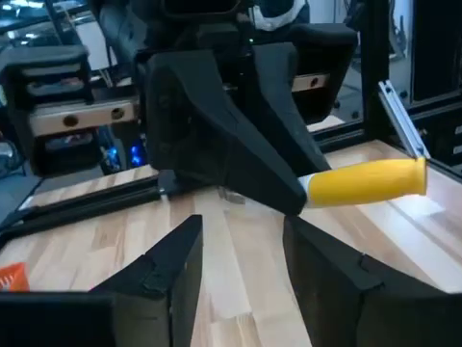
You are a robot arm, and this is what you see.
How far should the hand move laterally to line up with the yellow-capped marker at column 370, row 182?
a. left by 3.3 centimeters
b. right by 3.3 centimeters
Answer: b. right by 3.3 centimeters
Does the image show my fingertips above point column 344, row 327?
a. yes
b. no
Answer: a. yes
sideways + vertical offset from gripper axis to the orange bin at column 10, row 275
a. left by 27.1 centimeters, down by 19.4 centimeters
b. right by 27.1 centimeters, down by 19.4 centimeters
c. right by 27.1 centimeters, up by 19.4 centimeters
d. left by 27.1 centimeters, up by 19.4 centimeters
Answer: a. left by 27.1 centimeters, down by 19.4 centimeters
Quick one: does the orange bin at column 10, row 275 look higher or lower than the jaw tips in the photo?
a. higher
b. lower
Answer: b. lower
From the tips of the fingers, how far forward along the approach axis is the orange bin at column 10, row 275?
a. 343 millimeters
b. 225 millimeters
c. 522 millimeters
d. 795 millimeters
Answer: b. 225 millimeters
